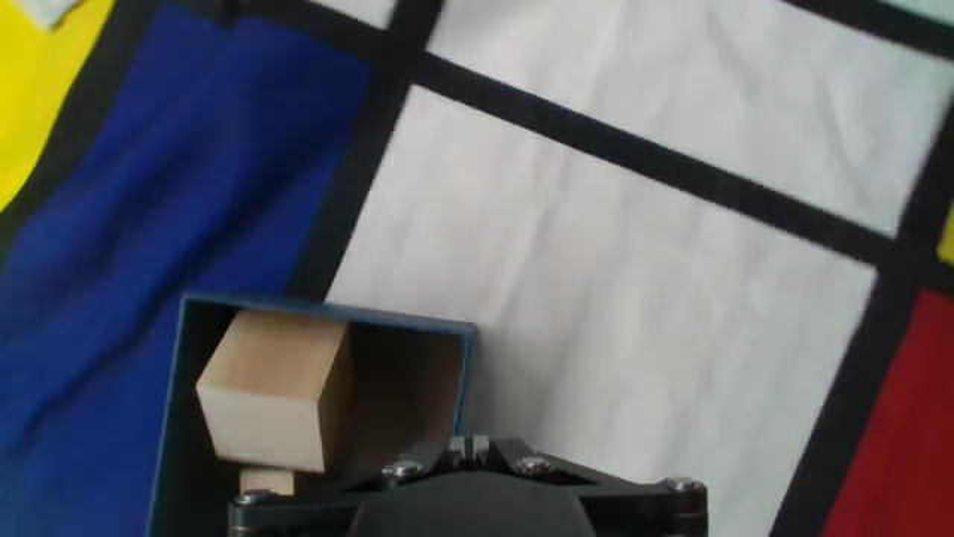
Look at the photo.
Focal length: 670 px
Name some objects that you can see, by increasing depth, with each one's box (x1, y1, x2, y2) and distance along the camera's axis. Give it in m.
1. wooden block: [197, 310, 353, 471], 0.319 m
2. dark blue box: [149, 295, 476, 537], 0.401 m

